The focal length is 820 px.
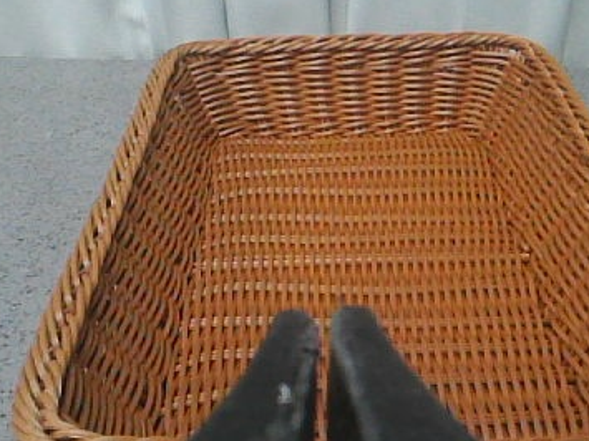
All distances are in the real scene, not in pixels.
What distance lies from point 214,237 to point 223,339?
0.259 ft

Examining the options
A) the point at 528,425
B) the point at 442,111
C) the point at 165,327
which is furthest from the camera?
the point at 442,111

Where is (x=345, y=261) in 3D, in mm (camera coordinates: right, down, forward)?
(26, 20, 414)

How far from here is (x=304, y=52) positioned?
516mm

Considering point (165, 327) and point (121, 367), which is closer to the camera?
point (121, 367)

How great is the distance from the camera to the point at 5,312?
0.41 m

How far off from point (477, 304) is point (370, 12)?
1.050ft

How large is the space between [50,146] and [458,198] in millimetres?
272

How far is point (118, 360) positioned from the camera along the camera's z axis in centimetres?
32.7

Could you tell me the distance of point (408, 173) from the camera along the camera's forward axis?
482mm

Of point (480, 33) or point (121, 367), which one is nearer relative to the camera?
point (121, 367)

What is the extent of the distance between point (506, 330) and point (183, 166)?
0.20 metres

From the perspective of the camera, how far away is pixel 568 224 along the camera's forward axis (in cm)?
38.6

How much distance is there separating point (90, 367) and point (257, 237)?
145 millimetres

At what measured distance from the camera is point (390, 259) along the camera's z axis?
0.41 metres

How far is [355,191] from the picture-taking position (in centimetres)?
46.8

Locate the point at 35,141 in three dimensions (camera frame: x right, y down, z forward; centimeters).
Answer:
(-17.4, -5.3, 55.6)

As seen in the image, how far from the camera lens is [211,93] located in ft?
1.71

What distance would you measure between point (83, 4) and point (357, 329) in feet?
1.97

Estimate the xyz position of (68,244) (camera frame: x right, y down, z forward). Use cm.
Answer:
(-12.4, 1.3, 45.5)

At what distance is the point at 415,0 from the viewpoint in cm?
62.0

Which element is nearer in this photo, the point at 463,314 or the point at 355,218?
the point at 463,314

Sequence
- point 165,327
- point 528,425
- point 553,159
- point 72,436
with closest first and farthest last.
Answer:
1. point 72,436
2. point 528,425
3. point 165,327
4. point 553,159
